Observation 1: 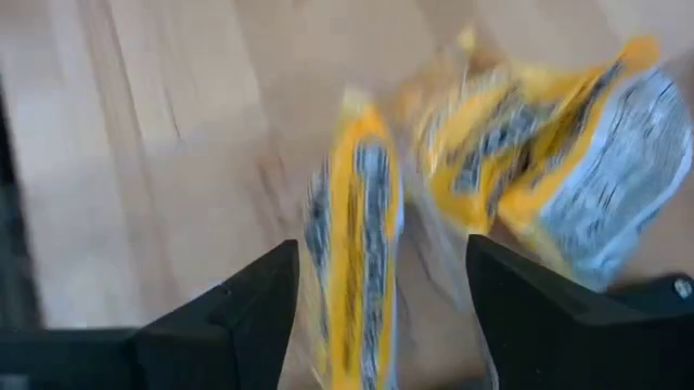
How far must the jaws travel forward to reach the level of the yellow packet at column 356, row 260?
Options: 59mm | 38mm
38mm
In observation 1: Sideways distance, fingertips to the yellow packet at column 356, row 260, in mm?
Left by 6mm
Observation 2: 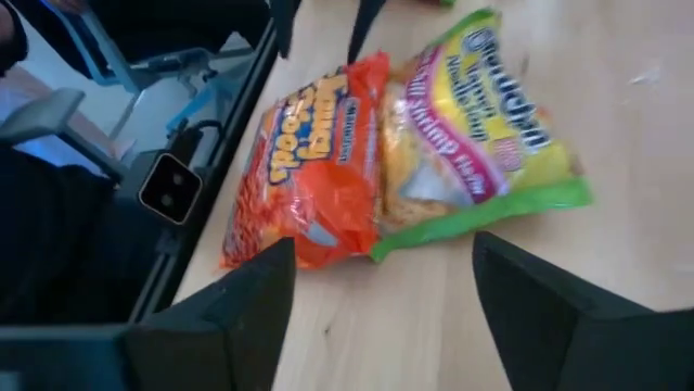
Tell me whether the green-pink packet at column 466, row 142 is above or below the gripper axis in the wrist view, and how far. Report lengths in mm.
Up by 17mm
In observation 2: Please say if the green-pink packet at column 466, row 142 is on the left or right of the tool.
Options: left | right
right
